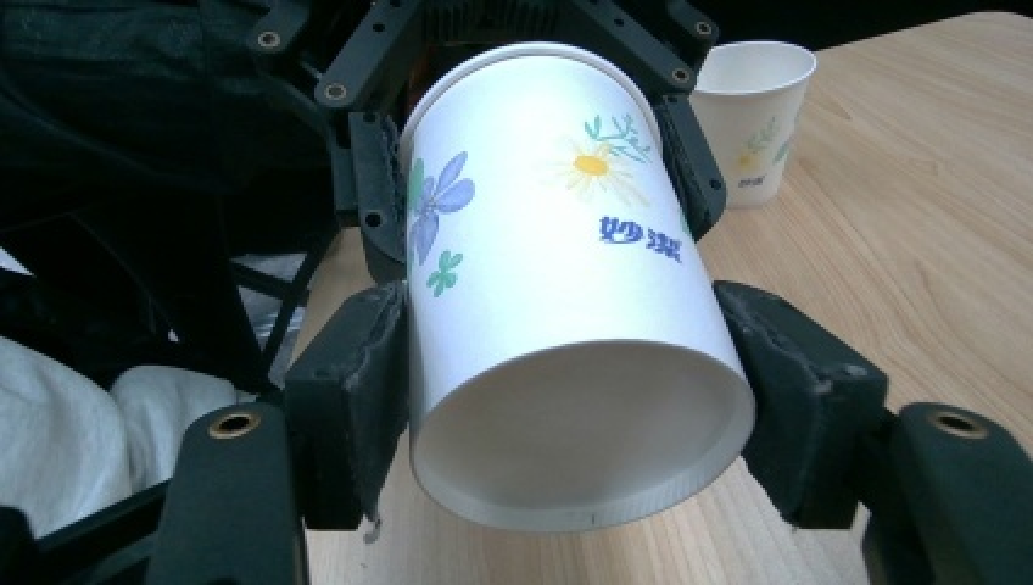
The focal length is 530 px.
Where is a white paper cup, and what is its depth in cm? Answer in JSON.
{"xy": [583, 396], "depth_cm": 7.1}
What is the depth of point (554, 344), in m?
0.063
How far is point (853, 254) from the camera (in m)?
0.287
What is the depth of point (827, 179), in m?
0.339
